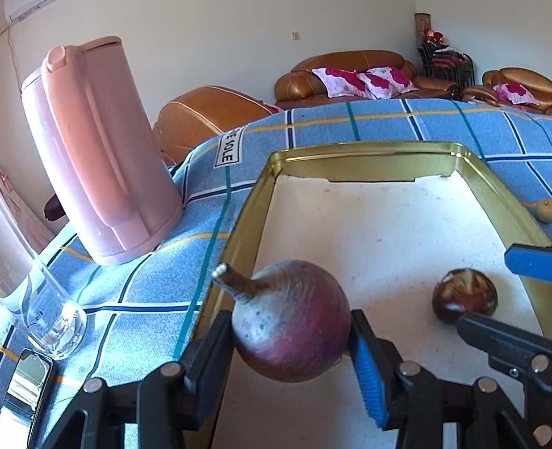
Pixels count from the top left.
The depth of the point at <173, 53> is 184.3 centimeters.
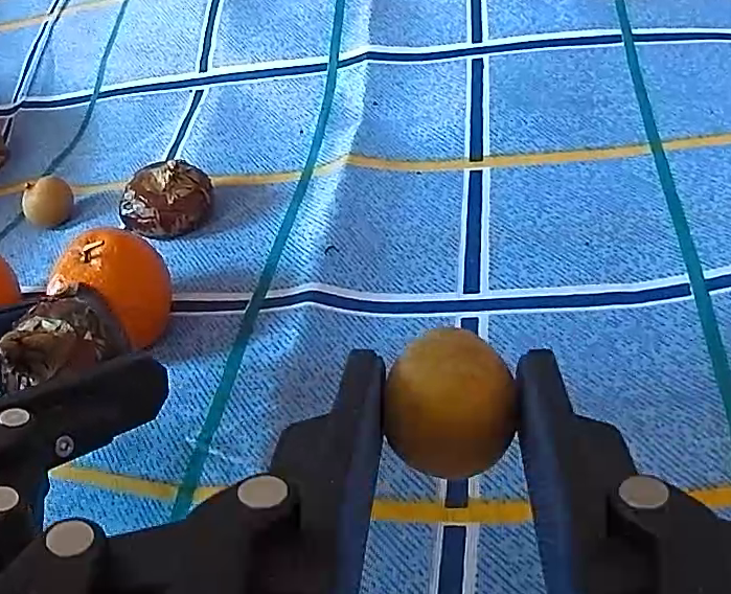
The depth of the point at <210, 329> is 22.3 centimeters.
